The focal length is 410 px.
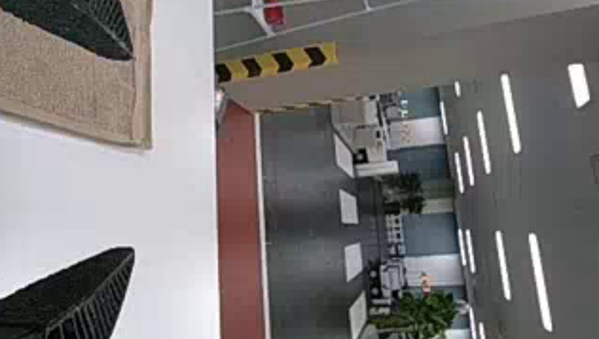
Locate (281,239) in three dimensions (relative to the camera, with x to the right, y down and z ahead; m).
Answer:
(-0.158, 0.603, 3.589)

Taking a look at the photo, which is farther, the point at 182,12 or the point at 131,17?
the point at 182,12

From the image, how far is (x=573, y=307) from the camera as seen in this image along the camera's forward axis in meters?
4.58

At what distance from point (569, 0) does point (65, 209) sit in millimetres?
2297

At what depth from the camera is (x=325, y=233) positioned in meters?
5.44

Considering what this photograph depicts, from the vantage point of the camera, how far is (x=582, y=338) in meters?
4.39

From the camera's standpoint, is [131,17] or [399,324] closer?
[131,17]

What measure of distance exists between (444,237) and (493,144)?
4.99 metres

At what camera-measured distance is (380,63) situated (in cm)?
234.8

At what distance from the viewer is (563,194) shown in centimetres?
440.5

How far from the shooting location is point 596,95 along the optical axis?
11.178 feet

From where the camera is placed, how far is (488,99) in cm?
741.4

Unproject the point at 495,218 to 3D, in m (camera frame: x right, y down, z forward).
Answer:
(3.798, 0.949, 8.061)

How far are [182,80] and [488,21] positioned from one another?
1892 millimetres

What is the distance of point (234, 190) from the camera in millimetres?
2711

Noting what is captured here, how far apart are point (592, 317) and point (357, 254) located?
4.29 meters

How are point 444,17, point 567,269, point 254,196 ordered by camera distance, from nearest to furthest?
1. point 444,17
2. point 254,196
3. point 567,269

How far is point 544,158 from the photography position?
4.89 metres

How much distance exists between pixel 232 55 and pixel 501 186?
6.36 m

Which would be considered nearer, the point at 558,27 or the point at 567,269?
the point at 558,27

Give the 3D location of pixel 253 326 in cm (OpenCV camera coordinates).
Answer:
(-31.2, 105.0, 278.8)

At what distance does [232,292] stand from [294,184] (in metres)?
1.84

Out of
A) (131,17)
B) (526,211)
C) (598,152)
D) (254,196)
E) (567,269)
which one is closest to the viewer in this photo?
(131,17)
